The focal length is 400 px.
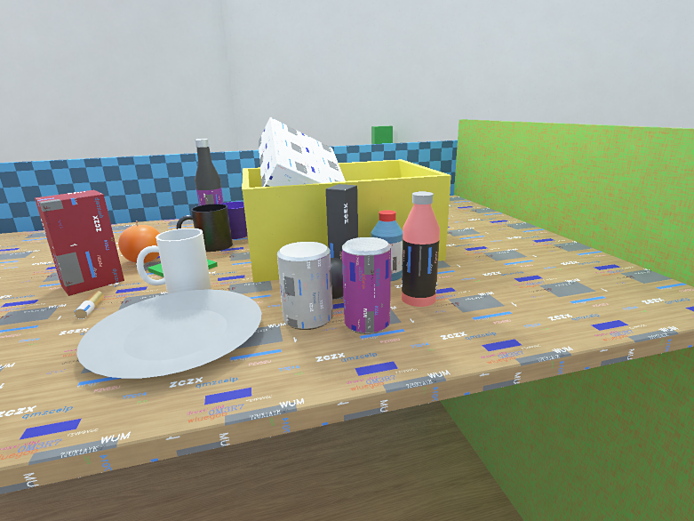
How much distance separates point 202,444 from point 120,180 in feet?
3.208

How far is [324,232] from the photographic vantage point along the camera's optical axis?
2.395 feet

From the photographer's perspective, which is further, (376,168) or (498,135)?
(498,135)

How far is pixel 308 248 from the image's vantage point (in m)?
0.563

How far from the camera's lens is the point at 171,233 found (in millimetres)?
698

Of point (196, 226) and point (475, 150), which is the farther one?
point (475, 150)

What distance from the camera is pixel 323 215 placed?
71.8 centimetres

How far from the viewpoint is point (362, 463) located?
4.682 feet

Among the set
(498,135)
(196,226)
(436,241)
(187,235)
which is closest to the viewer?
(436,241)

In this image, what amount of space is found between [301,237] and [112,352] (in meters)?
0.341

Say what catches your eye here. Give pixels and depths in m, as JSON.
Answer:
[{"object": "battery", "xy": [89, 305], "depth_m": 0.629}, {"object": "box", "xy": [80, 240], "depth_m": 0.690}, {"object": "plate", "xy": [169, 333], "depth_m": 0.563}, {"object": "mug", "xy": [211, 225], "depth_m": 0.877}]

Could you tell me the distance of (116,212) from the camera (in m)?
1.167

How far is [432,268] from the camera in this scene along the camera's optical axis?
0.608 meters

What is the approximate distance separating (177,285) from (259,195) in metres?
0.203

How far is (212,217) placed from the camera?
873 mm

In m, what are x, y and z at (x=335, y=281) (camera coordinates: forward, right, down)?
(0.623, -0.018, 0.032)

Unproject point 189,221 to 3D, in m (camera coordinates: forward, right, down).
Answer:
(1.146, -0.448, -0.110)

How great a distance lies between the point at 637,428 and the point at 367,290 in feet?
2.239
